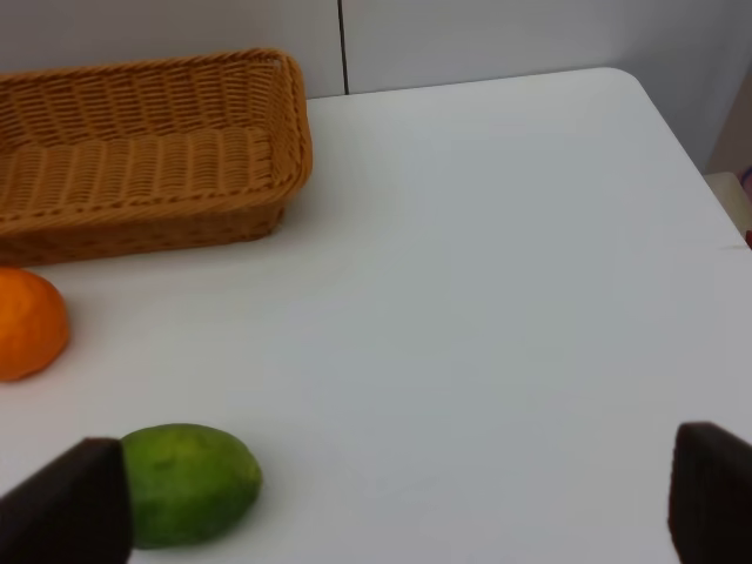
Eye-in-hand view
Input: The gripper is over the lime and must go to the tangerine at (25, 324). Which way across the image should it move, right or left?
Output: left
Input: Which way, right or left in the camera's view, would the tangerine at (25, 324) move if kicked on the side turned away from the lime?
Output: right
